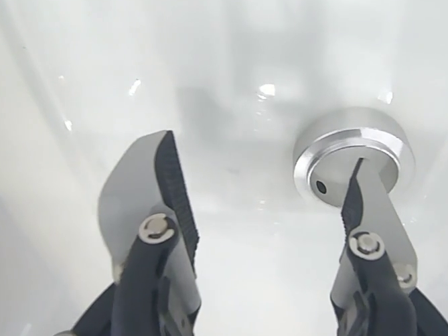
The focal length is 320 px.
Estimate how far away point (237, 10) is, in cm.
10.6
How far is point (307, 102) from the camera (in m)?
0.13
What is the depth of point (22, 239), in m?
0.20
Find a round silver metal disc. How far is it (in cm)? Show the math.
Pixel: (329, 150)
Edges: (294, 171), (406, 139)
Span in the image = sqrt((406 - 294)^2 + (171 - 139)^2) = 116 px
Real span: about 4.6 cm
Distance from the camera = focal length * real span / span in the image = 320 * 4.6 / 116 = 12.7 cm
